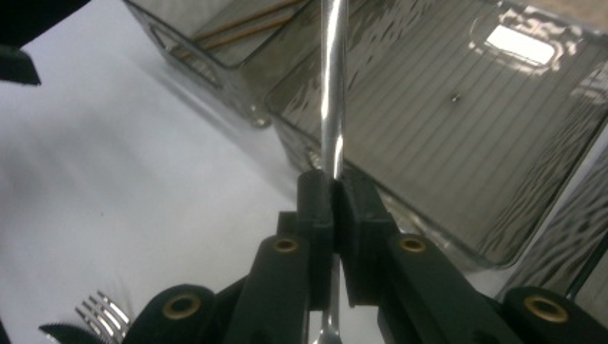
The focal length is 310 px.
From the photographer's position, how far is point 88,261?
0.795 ft

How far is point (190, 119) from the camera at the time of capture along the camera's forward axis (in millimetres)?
286

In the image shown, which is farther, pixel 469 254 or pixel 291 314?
pixel 469 254

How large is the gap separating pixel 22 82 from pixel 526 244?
0.318 m

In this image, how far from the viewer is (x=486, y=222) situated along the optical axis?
214 millimetres

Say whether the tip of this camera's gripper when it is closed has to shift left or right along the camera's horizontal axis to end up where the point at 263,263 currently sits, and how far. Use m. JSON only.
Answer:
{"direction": "left", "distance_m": 0.017}

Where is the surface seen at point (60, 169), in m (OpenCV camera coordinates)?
(-0.221, -0.003, 0.282)

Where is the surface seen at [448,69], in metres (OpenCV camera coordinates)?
(0.127, -0.090, 0.270)

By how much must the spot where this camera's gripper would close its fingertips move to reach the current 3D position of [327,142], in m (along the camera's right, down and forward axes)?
(-0.001, -0.018, -0.017)

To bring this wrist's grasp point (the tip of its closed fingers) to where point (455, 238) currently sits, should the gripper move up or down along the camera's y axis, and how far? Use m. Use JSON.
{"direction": "down", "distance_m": 0.022}

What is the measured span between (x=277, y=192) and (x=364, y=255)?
0.565 ft

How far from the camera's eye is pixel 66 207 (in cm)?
26.5

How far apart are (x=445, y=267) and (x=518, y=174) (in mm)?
206

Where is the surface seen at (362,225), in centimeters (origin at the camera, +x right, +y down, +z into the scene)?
(1.4, 1.3, 7.6)

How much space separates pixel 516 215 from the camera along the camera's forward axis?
213mm

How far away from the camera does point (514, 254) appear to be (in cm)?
13.5

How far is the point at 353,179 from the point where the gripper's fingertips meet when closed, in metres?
0.020

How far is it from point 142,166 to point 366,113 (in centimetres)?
19.9

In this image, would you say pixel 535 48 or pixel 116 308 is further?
pixel 535 48

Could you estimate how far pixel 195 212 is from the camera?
24.7cm

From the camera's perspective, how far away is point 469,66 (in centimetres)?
26.8

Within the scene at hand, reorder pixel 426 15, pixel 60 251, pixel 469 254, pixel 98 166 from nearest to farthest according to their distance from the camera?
pixel 469 254 → pixel 60 251 → pixel 98 166 → pixel 426 15

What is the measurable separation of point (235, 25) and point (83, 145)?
19.0cm

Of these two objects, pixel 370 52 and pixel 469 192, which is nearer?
pixel 469 192

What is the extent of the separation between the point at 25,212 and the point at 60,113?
0.103 meters

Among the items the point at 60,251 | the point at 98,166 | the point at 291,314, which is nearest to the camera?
the point at 291,314

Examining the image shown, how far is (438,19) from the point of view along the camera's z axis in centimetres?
29.4
